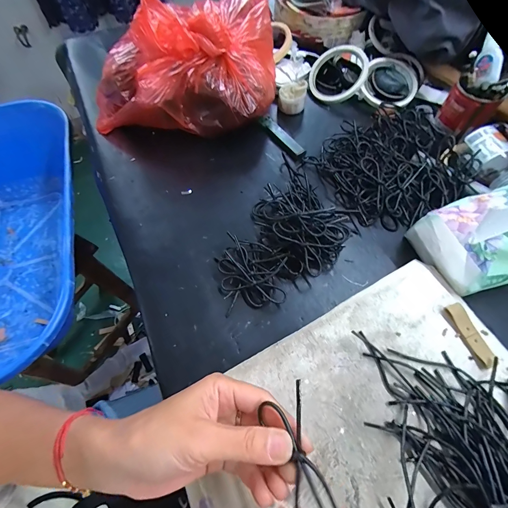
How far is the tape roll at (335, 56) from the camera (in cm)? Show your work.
Endpoints: (309, 74), (368, 74)
Physical size ≈ 9.5 cm
Apparent size = 368 − 309 = 59 px
Focal length ≈ 290 px
Distance from the camera = focal length × physical size / apparent size = 290 × 9.5 / 59 = 46.7 cm
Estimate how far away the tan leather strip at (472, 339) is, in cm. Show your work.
Endpoints: (450, 304), (491, 367)
Physical size ≈ 7.1 cm
Apparent size = √((491 − 450)² + (367 − 304)²) = 75 px
Distance from the camera = focal length × physical size / apparent size = 290 × 7.1 / 75 = 27.5 cm
